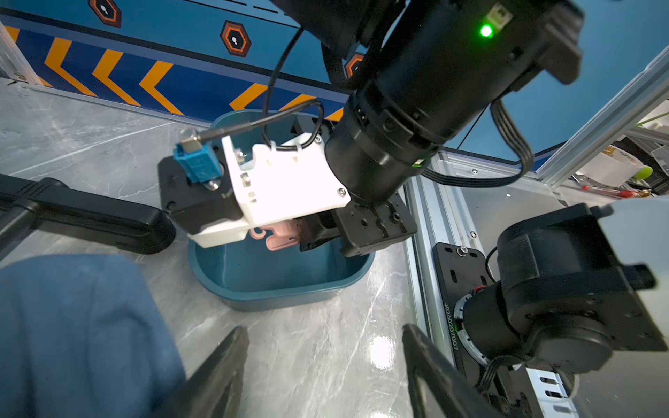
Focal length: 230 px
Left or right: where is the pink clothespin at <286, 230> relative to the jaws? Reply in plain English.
Compared with the jaws, the pink clothespin at <286, 230> is off to the left.
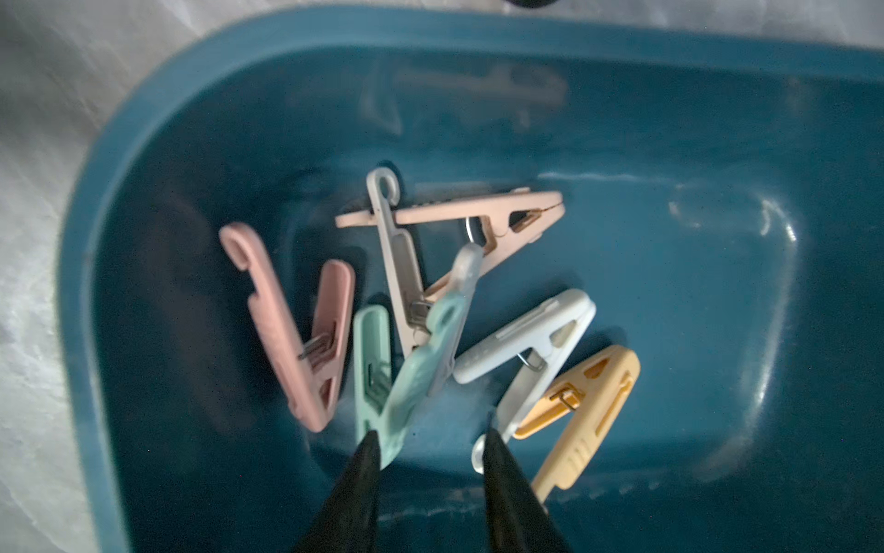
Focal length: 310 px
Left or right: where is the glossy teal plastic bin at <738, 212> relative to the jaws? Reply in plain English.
Compared with the jaws, the glossy teal plastic bin at <738, 212> is off to the right.
